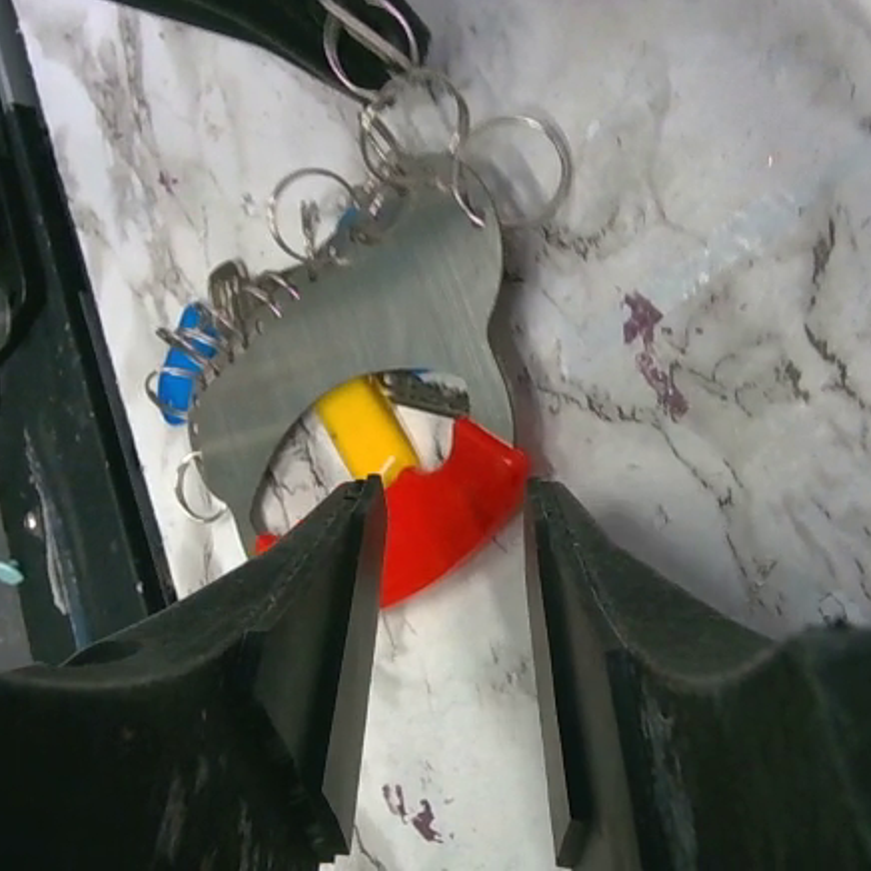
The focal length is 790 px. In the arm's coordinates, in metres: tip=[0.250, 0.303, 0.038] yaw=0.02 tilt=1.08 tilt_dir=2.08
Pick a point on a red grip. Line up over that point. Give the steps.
Red grip: pixel (438, 514)
Going straight down, the gripper lands at: (508, 492)
Error right in the picture: about -0.021 m
Error up in the picture: about -0.007 m
Picture right, in the arm's axes = (cos(yaw), sin(yaw)) = (cos(0.02), sin(0.02)) = (1.000, 0.020)
Picture up, in the arm's axes = (-sin(yaw), cos(yaw)) = (-0.020, 1.000)
Move = error right * picture right + error up * picture up = -0.021 * (1.000, 0.020) + (-0.007) * (-0.020, 1.000) = (-0.021, -0.007) m
Target = tip + move = (0.250, 0.303) + (-0.021, -0.007) = (0.229, 0.296) m
Distance to move = sqrt((-0.021)^2 + (-0.007)^2) = 0.022 m
Lined up to begin with (within 0.02 m)? 0.022 >= 0.02, so no
